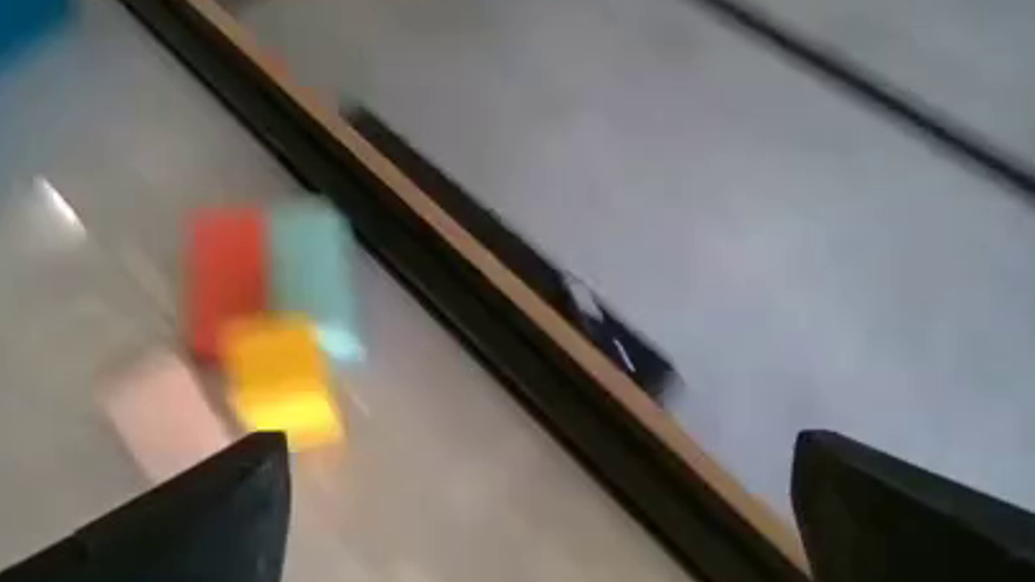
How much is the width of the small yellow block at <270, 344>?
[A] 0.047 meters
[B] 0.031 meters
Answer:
[B] 0.031 meters
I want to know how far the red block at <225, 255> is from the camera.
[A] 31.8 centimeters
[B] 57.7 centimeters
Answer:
[A] 31.8 centimeters
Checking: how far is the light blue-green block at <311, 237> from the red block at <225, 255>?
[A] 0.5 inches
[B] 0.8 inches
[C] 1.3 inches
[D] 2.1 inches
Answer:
[C] 1.3 inches
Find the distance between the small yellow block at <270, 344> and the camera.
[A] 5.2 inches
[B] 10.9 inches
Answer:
[B] 10.9 inches
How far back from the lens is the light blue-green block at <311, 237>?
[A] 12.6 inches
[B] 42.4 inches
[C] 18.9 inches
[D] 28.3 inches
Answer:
[A] 12.6 inches
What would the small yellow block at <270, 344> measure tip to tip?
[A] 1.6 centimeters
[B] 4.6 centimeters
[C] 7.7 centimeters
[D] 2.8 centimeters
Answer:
[B] 4.6 centimeters
